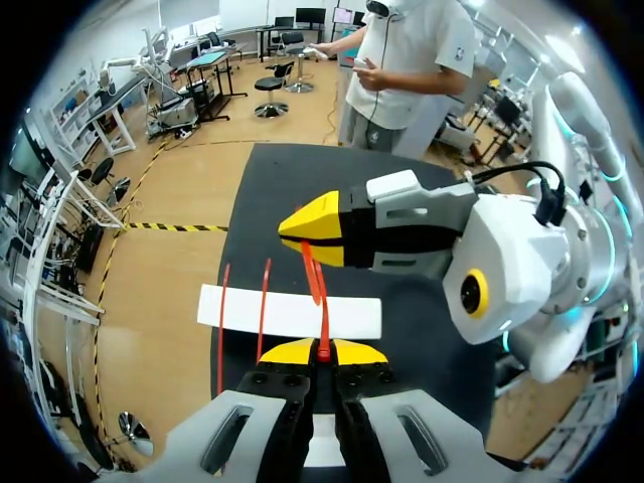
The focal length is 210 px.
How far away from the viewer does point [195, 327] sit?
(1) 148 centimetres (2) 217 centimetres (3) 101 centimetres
3
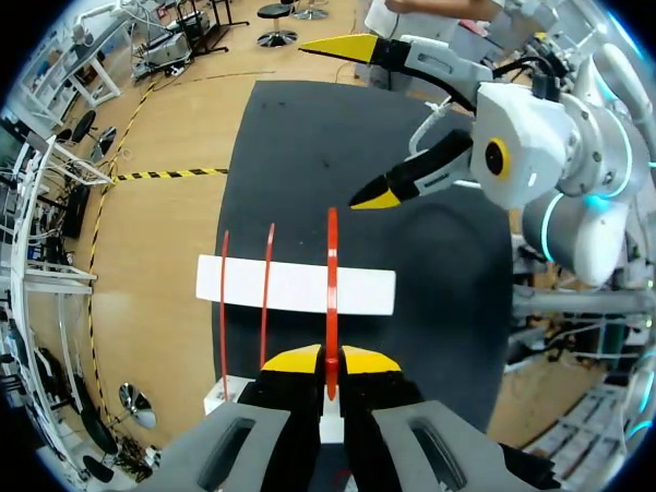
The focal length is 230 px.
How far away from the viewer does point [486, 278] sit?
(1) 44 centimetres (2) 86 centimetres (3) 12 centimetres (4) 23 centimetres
1
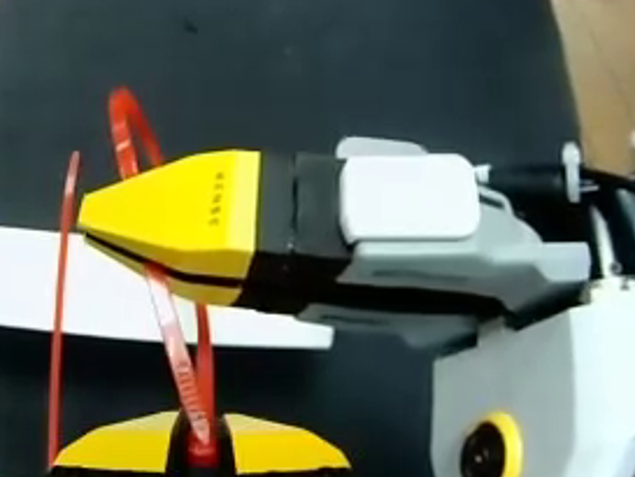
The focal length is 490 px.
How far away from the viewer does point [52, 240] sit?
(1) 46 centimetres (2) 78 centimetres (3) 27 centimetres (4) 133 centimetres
3
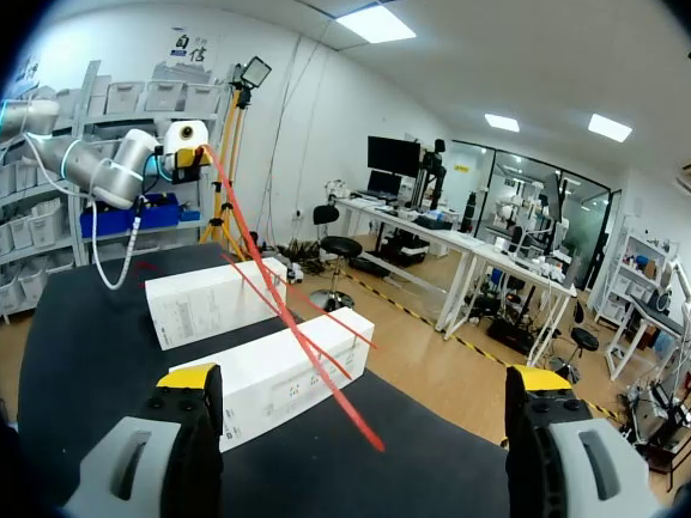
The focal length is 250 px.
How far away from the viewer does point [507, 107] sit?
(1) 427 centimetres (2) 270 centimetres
2
